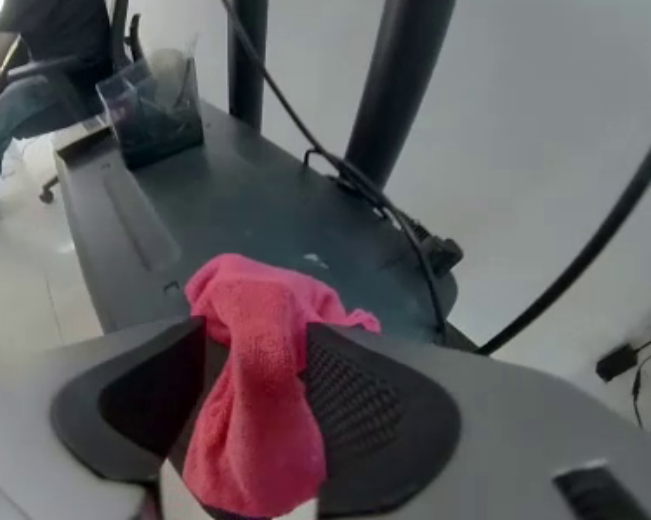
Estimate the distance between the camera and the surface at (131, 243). 18 cm
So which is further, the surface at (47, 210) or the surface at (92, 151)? The surface at (47, 210)
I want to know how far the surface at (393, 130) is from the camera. 21 cm
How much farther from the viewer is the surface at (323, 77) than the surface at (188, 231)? 40 cm
